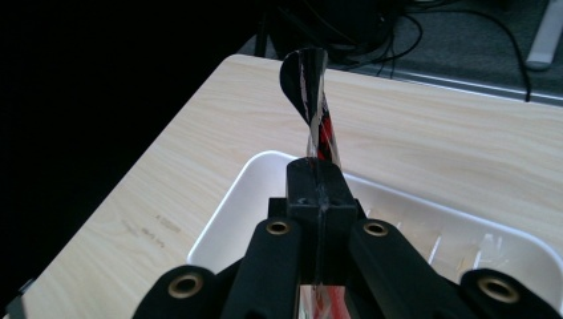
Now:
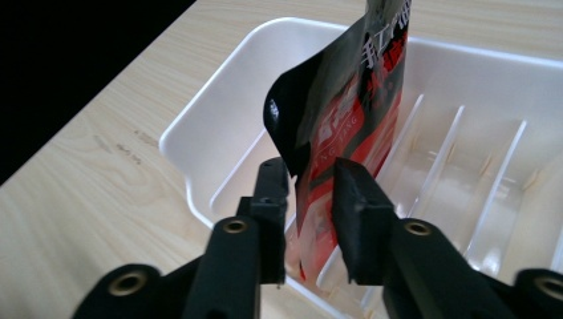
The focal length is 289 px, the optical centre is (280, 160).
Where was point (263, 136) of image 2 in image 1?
hidden
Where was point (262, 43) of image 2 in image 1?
[256, 169]
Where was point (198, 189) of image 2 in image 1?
hidden
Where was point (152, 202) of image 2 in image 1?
hidden
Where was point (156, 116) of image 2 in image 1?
[173, 202]
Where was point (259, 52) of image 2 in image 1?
[255, 175]
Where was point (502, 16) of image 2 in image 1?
[442, 116]
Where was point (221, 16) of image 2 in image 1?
[221, 107]
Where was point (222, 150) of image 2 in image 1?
[232, 251]
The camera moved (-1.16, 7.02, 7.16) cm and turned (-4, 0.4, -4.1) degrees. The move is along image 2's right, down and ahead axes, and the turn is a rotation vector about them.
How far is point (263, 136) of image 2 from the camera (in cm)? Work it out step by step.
Match in image 1: hidden, so can't triangulate
Estimated depth ≈ 19.2 cm
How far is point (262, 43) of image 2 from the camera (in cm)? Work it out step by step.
Match in image 1: (256, 169)
Lens distortion: small
Corrected for the turn = (256, 169) rotated by (4, -0.4, 4.1) degrees = (254, 147)
Shift in y = 147 - 43 = 104 px
Pixels from centre = 147 - 160 = -13 px
Depth = (focal length * move down - pixels from centre * move ahead) / shift = (289 * 7.02 - (-13) * 7.16) / 104 = (2028.78 - (-93.08)) / 104 = 2121.86 / 104 = 20.4 cm
